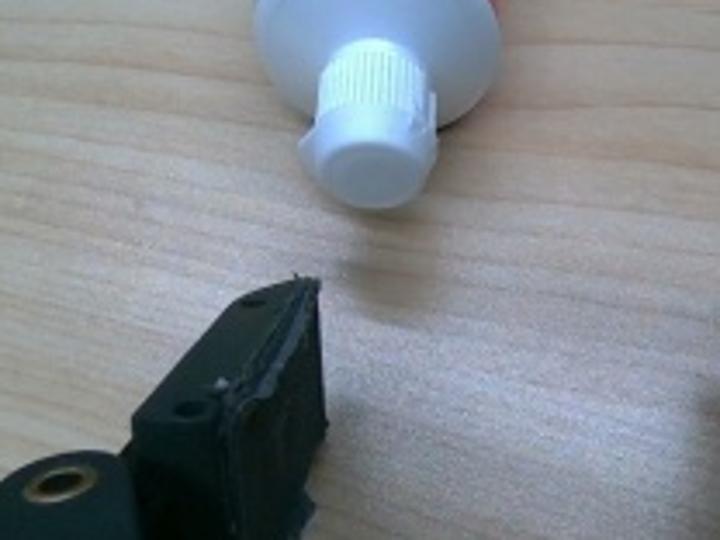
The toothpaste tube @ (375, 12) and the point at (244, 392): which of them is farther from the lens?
toothpaste tube @ (375, 12)
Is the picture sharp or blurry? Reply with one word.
Blurry
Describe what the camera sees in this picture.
A white tube with a ridged cap pokes in from the top of the view, lying on a pale wooden surface. A black gripper finger with a worn edge reaches in from the lower left. Soft shadows fall on the wood.
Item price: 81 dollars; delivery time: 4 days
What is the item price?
81 dollars
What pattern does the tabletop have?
It has a light wood grain with streaks running across it.
